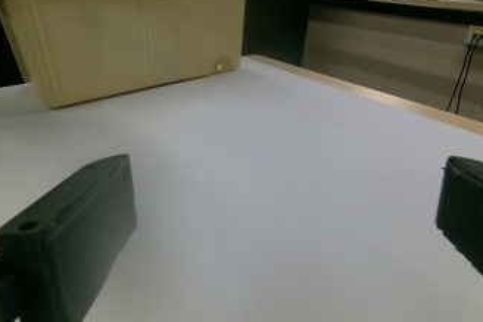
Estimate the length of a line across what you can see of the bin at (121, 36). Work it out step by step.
Real span ≈ 33.6 cm
Opposite edges: (8, 38), (242, 38)
Span in the image = 242 − 8 = 234 px
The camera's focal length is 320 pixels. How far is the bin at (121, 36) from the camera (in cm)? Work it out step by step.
Depth = focal length × real span ÷ span in the image = 320 × 33.6 ÷ 234 = 45.9 cm
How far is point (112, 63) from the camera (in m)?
0.438
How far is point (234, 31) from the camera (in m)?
0.552
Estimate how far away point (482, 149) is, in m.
0.355
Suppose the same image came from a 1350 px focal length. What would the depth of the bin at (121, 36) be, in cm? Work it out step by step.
Depth = focal length × real span ÷ span in the image = 1350 × 33.6 ÷ 234 = 193.8 cm
